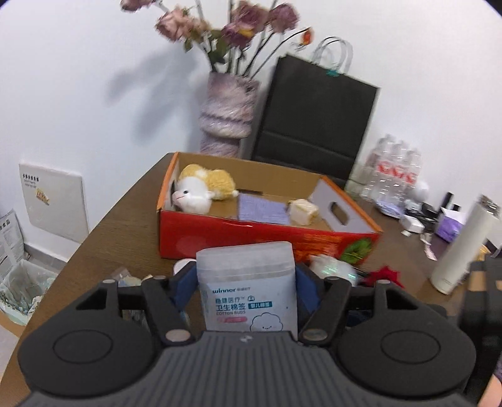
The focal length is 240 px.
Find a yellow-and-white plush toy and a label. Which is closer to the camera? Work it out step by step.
Yellow-and-white plush toy: at (220, 182), depth: about 41.3 cm
Label: at (260, 304), depth: about 12.5 cm
Depths: 12.5 < 41.3
Answer: label
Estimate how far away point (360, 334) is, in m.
0.055
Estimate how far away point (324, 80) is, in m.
0.473
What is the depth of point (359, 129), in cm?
50.6
